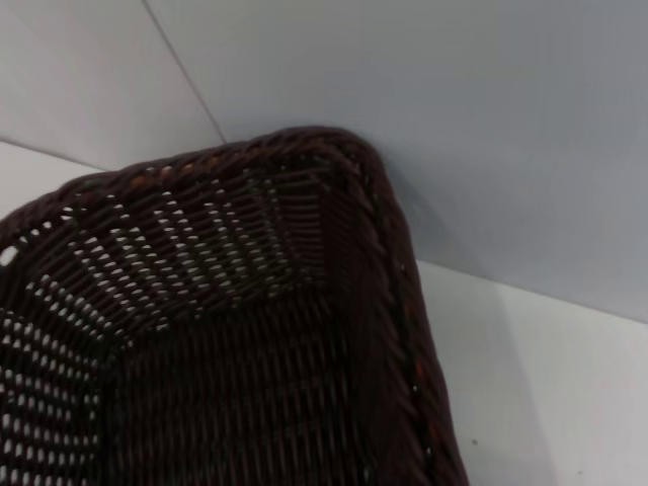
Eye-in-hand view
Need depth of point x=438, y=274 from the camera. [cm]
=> 40.0
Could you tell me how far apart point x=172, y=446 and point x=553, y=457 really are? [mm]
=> 214
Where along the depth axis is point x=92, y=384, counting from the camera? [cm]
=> 39.2
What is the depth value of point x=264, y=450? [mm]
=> 348
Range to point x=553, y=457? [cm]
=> 33.0
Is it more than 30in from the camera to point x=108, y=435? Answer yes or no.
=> no
